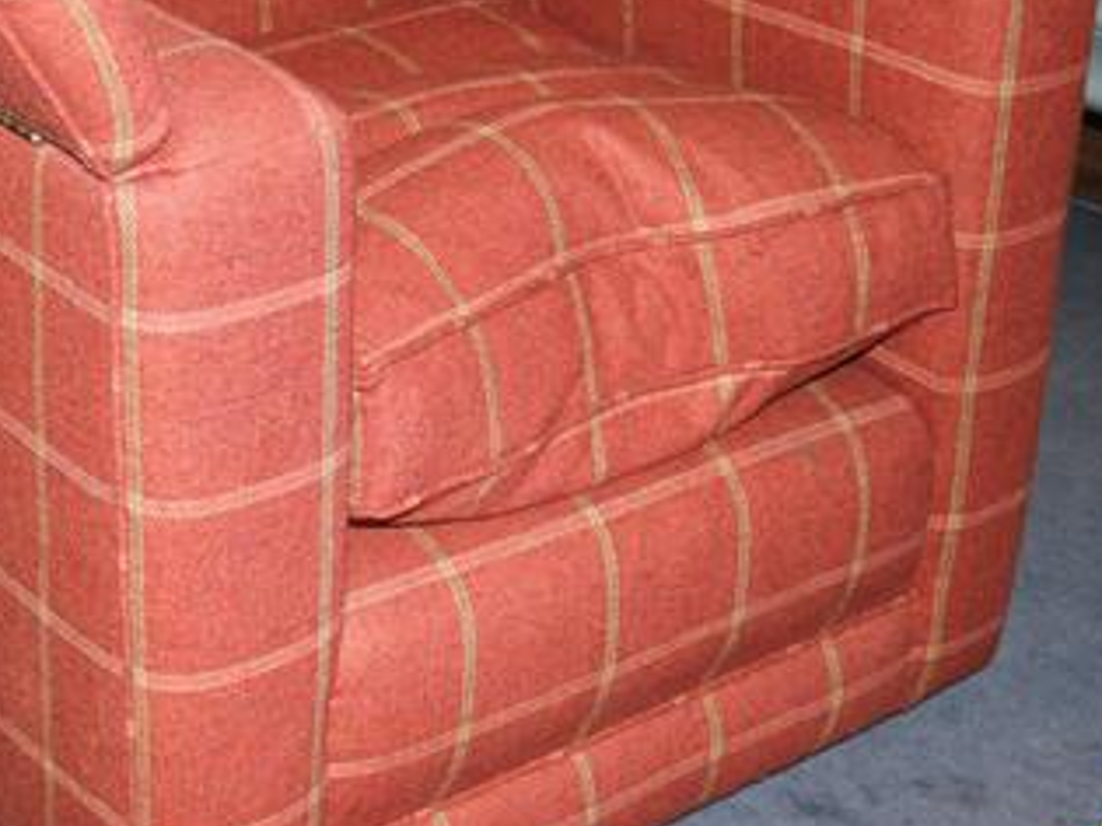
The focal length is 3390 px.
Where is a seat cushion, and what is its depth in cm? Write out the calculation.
Position in the image: (592, 257)
Endpoints: (355, 257), (949, 250)
Span in pixels = sqrt((949 - 355)^2 + (257 - 250)^2) = 594 px
Physical span ≈ 45.3 cm
Depth = focal length * physical span / span in pixels = 3390 * 45.3 / 594 = 258.5 cm
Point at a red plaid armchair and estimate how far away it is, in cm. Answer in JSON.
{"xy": [362, 120], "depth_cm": 276.5}
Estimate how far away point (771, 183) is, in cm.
262.3
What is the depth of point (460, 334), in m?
2.447
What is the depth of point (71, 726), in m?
2.411
